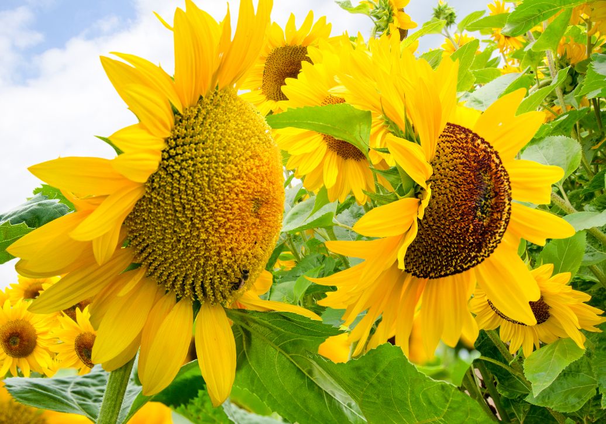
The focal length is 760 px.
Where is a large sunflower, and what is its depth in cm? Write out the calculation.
Location: (447, 214)
Edge pixels: (405, 352), (456, 66)
Apparent span = sqrt((456 - 405)^2 + (352 - 66)^2) = 291 px
Actual span ≈ 25.1 cm
Depth = focal length * actual span / apparent span = 760 * 25.1 / 291 = 65.6 cm
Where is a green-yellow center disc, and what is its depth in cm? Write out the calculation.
Location: (211, 202)
Edge pixels: (189, 296), (236, 95)
Apparent span = sqrt((236 - 189)^2 + (296 - 95)^2) = 206 px
Actual span ≈ 14.3 cm
Depth = focal length * actual span / apparent span = 760 * 14.3 / 206 = 52.8 cm
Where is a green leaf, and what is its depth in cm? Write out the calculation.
Location: (329, 122)
Edge pixels: (267, 116), (369, 128)
Apparent span = sqrt((369 - 267)^2 + (128 - 116)^2) = 103 px
Actual span ≈ 8.1 cm
Depth = focal length * actual span / apparent span = 760 * 8.1 / 103 = 59.8 cm
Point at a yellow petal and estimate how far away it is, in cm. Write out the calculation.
Location: (215, 351)
Edge pixels: (210, 304), (221, 403)
Apparent span = sqrt((221 - 210)^2 + (403 - 304)^2) = 100 px
Actual span ≈ 6.9 cm
Depth = focal length * actual span / apparent span = 760 * 6.9 / 100 = 52.4 cm
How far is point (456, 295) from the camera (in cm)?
67.3
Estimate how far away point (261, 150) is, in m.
0.54
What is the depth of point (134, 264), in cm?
53.0
